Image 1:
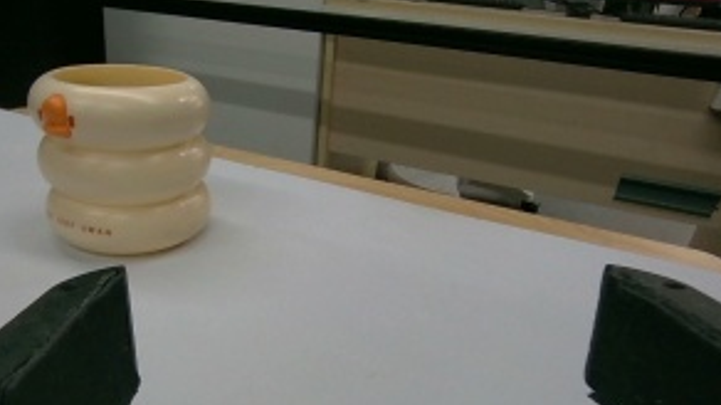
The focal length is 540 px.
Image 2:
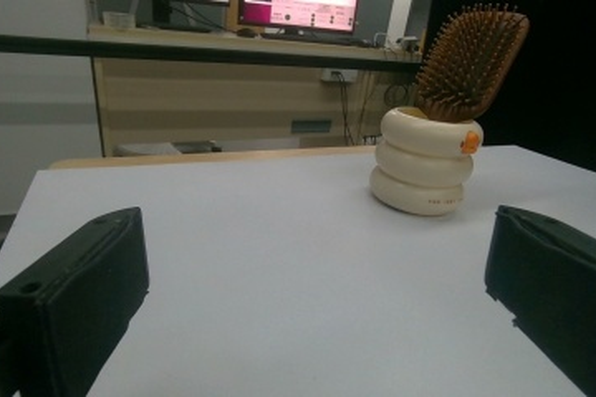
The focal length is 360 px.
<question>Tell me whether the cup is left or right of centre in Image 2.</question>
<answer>right</answer>
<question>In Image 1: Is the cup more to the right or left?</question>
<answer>left</answer>
